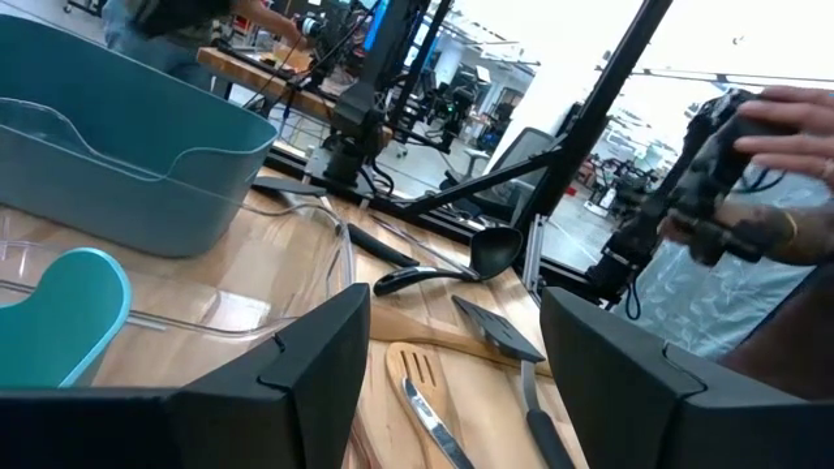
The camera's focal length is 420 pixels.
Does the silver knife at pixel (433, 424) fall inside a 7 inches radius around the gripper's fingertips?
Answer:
no
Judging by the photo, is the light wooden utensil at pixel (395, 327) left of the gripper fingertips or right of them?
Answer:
left
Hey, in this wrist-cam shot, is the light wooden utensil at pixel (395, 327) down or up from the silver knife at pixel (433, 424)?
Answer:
up
